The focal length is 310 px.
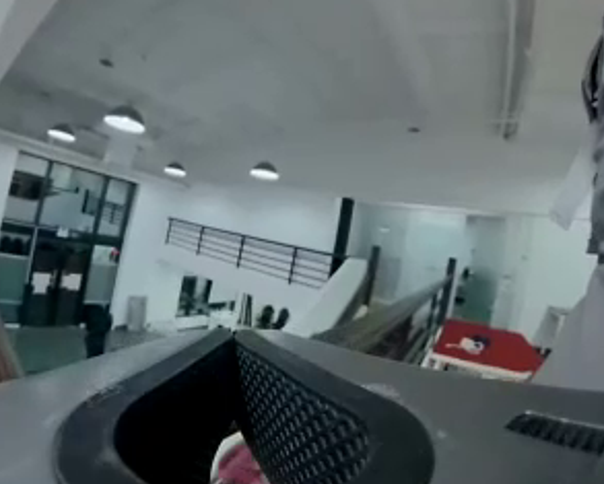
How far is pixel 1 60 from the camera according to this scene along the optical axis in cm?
181.7

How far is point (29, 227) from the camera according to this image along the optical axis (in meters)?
6.52

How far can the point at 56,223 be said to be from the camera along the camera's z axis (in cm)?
719.3

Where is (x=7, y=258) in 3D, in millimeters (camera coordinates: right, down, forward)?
(-7659, 798, 6120)

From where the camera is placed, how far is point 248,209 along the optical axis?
8.66 m

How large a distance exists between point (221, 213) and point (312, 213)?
2754 mm

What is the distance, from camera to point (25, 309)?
6.80m

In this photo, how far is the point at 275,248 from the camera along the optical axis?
330.10 inches

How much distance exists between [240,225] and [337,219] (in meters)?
2.73

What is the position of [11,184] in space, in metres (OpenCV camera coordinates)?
(-7.445, -1.222, 5.848)

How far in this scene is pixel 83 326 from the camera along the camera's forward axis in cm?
842.2

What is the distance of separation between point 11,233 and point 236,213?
6.36m

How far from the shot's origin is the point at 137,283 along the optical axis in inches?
375.91

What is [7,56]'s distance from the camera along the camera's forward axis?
1730mm

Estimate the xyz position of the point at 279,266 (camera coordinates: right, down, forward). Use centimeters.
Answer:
(-57.8, 65.5, 829.9)
